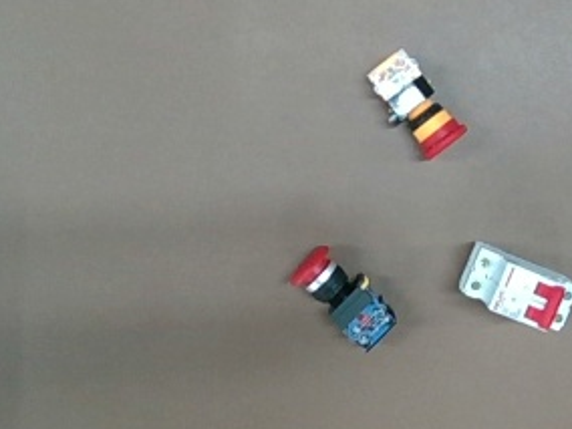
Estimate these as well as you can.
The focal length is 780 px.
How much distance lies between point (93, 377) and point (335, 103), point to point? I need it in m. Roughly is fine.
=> Straight line: 0.28 m.
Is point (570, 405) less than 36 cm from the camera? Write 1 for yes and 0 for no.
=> 0
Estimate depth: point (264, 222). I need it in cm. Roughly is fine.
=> Estimated at 59 cm.
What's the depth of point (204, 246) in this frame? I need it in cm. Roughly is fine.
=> Close to 60 cm.
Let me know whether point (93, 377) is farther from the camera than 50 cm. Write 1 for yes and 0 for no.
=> 1
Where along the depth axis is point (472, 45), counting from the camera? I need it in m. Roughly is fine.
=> Somewhere near 0.56 m.
